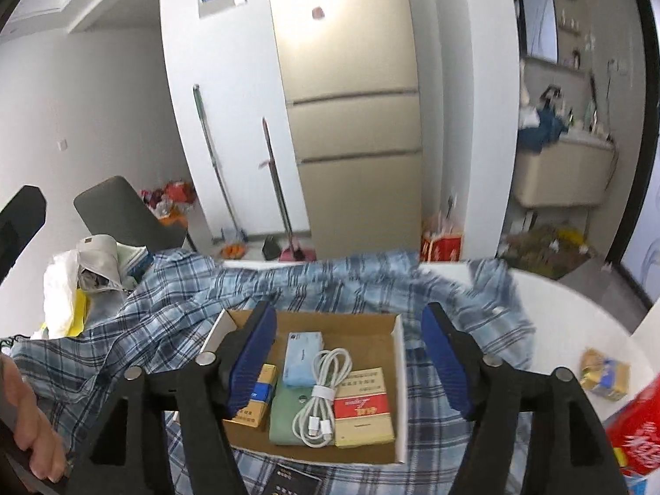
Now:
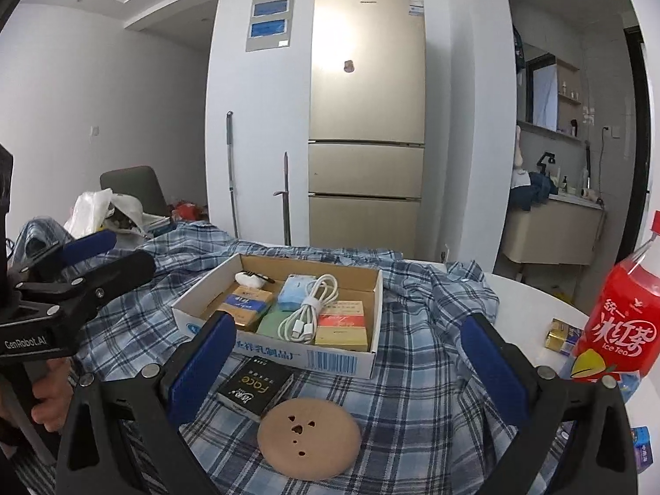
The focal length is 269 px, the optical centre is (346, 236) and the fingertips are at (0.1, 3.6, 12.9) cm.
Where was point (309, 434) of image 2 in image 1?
out of view
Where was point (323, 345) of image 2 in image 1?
[346, 450]
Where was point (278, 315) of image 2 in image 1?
[287, 396]
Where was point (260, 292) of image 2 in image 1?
[262, 368]
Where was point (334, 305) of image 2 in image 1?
[349, 380]
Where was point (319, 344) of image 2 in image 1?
[341, 448]
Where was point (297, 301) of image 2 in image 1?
[306, 383]
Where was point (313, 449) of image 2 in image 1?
out of view
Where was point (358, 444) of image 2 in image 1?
out of view
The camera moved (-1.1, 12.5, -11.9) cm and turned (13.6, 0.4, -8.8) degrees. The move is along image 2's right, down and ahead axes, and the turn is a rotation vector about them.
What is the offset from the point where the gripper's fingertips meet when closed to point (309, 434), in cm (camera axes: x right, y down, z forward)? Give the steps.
Same point in image 1: out of view, so can't triangulate
Depth ≈ 16.9 cm
Right of the camera ≈ -2.9 cm
Down from the camera ≈ 15.7 cm
Offset = (right, down, depth) − fingertips = (-2.9, 15.7, 16.9) − (0.1, 3.6, 12.9) = (-3.0, 12.1, 4.0) cm
Between the fingers? no
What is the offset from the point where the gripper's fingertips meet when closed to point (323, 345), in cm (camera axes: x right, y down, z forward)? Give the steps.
Same point in image 1: (346, 450)
Lens distortion: too large to triangulate
Depth ≈ 26.8 cm
Right of the camera ≈ -2.4 cm
Down from the camera ≈ 11.6 cm
Offset = (right, down, depth) − fingertips = (-2.4, 11.6, 26.8) − (0.1, 3.6, 12.9) = (-2.5, 8.0, 13.9) cm
Between the fingers? no
